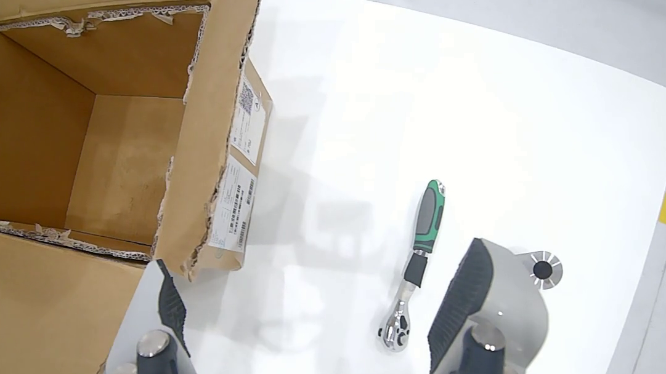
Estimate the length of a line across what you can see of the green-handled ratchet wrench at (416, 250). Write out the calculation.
Real size ~ 20.3 cm
Opposite edges: (389, 349), (436, 180)
Size in the image = sqrt((436 - 389)**2 + (349 - 180)**2) = 175 px
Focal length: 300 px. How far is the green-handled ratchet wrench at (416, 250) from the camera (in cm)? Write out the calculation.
Depth = focal length * real size / size in the image = 300 * 20.3 / 175 = 34.8 cm
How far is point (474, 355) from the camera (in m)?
0.074
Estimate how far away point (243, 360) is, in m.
0.371
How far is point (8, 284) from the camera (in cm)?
23.8
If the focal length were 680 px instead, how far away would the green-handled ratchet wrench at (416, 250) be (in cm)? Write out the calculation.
Depth = focal length * real size / size in the image = 680 * 20.3 / 175 = 78.9 cm
